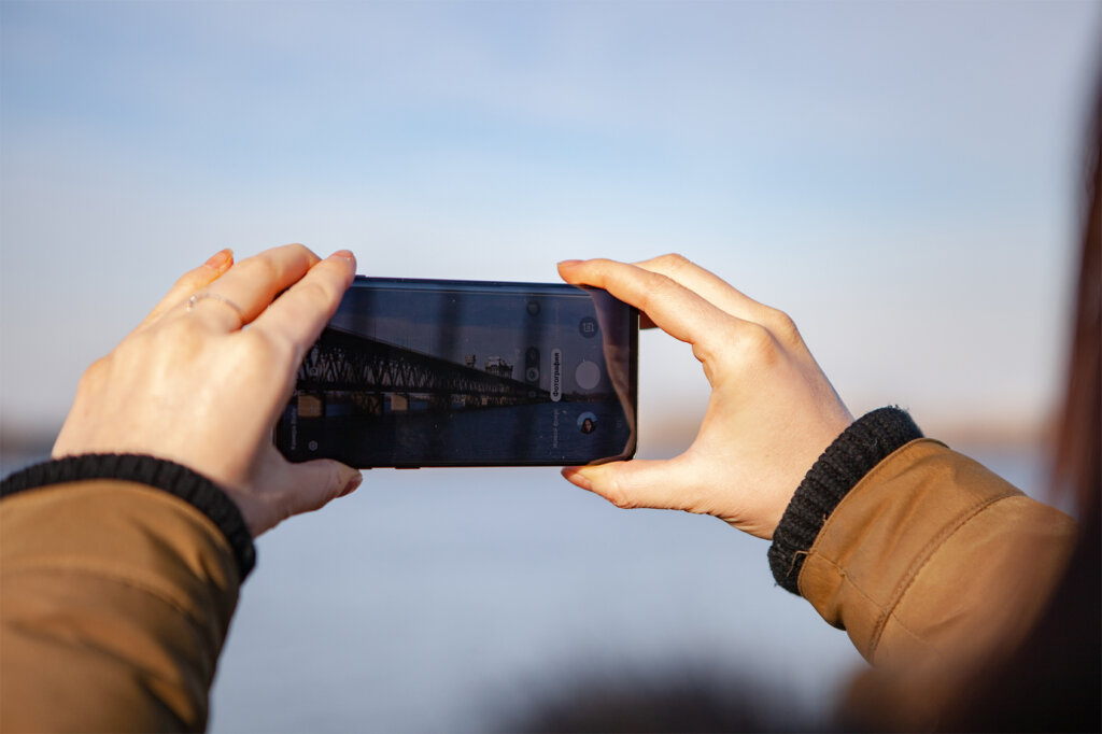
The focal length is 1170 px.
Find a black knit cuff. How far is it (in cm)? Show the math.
Position in the image: (833, 485)
Endpoints: (770, 566), (895, 408)
Span in the image = √((895 − 770)² + (566 − 408)²) = 201 px
Physical span ≈ 8.1 cm
Depth = focal length × physical span ÷ span in the image = 1170 × 8.1 ÷ 201 = 47.1 cm
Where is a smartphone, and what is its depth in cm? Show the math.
Position in the image: (467, 376)
Endpoints: (295, 389), (636, 366)
Span in the image = √((636 − 295)² + (389 − 366)²) = 342 px
Physical span ≈ 16.3 cm
Depth = focal length × physical span ÷ span in the image = 1170 × 16.3 ÷ 342 = 55.8 cm
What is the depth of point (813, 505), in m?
0.466
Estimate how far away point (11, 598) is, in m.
0.314
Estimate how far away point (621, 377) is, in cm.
57.2
